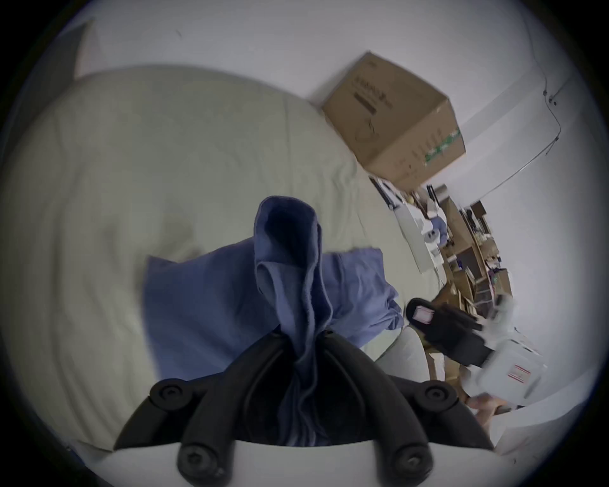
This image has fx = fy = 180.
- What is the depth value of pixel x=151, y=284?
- 5.8 in
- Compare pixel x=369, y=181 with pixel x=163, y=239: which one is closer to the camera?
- pixel x=163, y=239
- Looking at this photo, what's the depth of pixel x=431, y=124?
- 19.3 in
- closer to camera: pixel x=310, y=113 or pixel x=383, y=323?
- pixel x=383, y=323
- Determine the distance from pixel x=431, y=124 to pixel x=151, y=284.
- 36.0 in
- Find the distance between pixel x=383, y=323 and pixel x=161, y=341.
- 14.1 in
